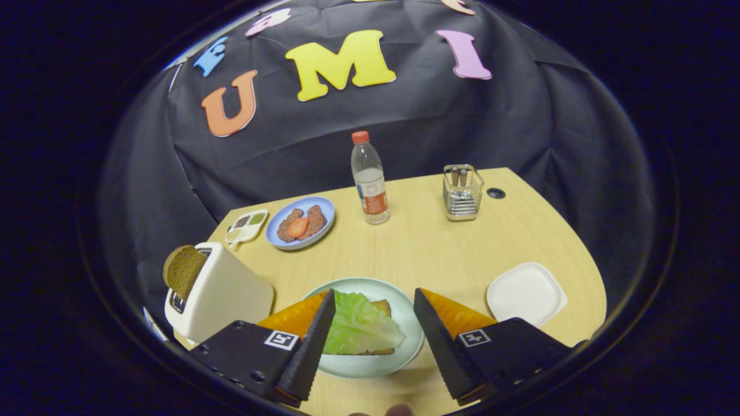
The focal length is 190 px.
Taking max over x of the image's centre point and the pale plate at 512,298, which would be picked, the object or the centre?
The object
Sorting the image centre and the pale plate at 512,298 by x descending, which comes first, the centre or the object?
The object
